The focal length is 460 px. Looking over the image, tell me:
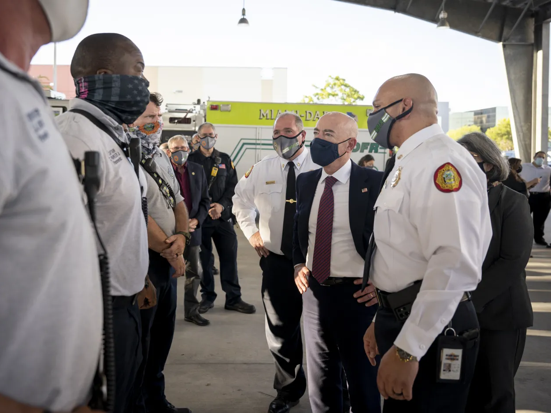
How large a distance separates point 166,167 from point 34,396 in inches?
96.2

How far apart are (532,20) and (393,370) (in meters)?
16.3

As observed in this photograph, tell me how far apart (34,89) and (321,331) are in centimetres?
237

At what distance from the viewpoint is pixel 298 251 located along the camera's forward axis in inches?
121

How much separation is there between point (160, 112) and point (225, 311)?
3.14 metres

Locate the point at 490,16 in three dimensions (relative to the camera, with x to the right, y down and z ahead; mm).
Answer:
(6848, -6030, 14803)

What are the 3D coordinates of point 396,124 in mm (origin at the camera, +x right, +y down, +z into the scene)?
(531, -359, 2041)

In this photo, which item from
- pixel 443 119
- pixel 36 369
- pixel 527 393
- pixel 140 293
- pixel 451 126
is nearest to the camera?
pixel 36 369

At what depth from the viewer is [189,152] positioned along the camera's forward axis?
6.25 meters

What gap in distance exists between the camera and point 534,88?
48.6 feet

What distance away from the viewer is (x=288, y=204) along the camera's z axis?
3.56 meters

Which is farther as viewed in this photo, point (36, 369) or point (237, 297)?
point (237, 297)

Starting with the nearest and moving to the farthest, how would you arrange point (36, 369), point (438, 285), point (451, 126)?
1. point (36, 369)
2. point (438, 285)
3. point (451, 126)

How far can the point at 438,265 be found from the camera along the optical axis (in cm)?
167

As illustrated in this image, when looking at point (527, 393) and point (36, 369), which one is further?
point (527, 393)

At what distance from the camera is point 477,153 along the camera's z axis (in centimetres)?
259

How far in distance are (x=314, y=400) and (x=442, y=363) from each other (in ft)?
4.42

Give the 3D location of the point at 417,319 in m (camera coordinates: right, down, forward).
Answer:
(0.51, 0.41, 1.68)

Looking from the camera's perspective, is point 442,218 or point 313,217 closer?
point 442,218

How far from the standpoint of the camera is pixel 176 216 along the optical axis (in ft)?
9.64

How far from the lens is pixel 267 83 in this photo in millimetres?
29654

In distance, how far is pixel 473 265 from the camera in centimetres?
168

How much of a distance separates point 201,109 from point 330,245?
407 inches
